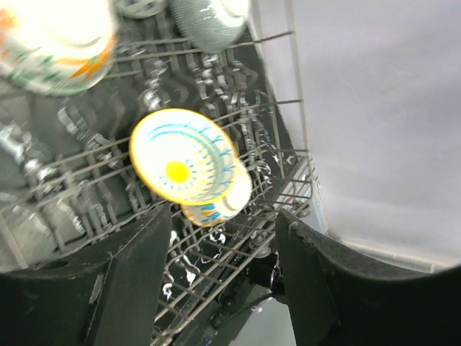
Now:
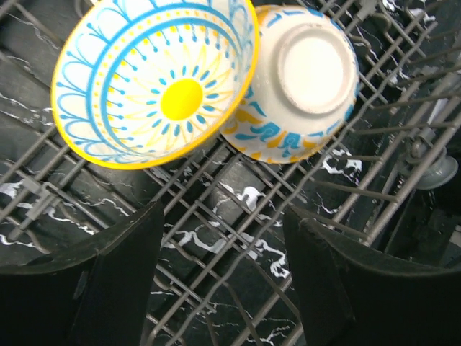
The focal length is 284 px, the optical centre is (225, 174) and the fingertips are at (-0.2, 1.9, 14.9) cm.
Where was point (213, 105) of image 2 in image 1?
[188, 187]
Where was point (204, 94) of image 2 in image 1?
[188, 180]
